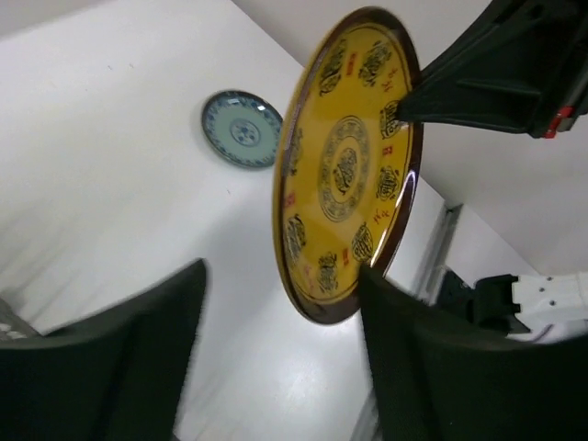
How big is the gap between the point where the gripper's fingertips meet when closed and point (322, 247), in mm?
37

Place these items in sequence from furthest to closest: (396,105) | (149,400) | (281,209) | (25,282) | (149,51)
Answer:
(149,51) → (25,282) → (396,105) → (281,209) → (149,400)

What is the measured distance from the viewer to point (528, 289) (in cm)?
49.4

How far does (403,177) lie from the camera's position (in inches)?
9.13

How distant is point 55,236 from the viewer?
0.408 m

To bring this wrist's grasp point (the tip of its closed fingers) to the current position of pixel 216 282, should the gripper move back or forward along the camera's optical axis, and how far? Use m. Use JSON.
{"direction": "back", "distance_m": 0.029}

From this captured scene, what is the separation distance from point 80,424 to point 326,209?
140 millimetres

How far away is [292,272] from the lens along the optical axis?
5.69 inches

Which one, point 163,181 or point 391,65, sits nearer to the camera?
point 391,65

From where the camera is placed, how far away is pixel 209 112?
1.865 feet

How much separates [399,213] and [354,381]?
0.158 m

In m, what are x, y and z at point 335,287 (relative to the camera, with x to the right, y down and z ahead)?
(0.021, 0.033, 0.186)

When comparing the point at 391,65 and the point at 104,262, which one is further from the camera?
the point at 104,262

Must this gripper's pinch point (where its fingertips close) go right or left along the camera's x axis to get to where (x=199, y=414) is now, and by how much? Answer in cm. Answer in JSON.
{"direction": "left", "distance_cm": 2.1}

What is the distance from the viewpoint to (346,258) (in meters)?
0.202

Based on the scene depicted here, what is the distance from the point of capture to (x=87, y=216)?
0.432 metres

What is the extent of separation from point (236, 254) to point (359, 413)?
0.428 m

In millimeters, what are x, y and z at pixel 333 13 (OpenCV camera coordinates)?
(72, -388, 659)

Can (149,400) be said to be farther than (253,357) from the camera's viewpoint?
No

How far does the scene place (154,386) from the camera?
70mm

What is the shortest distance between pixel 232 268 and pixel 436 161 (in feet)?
1.657

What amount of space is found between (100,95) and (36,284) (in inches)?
10.76

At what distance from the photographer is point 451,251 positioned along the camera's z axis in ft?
2.324

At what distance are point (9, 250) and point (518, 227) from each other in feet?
2.885

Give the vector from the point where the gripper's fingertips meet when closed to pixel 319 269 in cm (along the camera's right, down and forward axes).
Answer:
(1.8, 0.6, 2.7)

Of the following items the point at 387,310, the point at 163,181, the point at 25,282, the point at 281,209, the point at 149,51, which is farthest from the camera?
the point at 149,51

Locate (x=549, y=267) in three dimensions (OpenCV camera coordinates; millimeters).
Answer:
(574, 99, 800)
